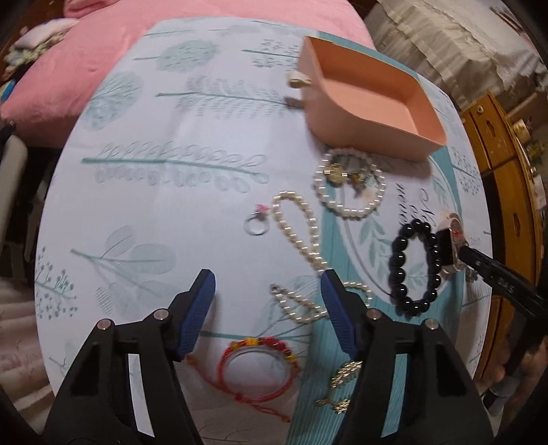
**Question:** Find the depth of pixel (189, 54). A rough figure will do. Answer in a sentence.
**Answer:** I'd estimate 20 cm.

**Question:** Find the depth of pixel (145, 297). A rough figure will do. Answer in a sentence.
**Answer:** I'd estimate 13 cm.

**Question:** Find the depth of pixel (126, 133). A rough figure will do. Answer in a sentence.
**Answer:** I'd estimate 16 cm.

**Question:** Find the depth of pixel (420, 129). A rough figure will do. Answer in a sentence.
**Answer:** I'd estimate 22 cm.

**Question:** Find the depth of pixel (198, 130). A rough figure will do. Answer in a sentence.
**Answer:** I'd estimate 17 cm.

**Question:** Find the depth of pixel (169, 224). A rough figure will do. Answer in a sentence.
**Answer:** I'd estimate 15 cm.

**Question:** What is the depth value of pixel (206, 70)? A rough figure will do. Tell me briefly.
**Answer:** Depth: 20 cm.

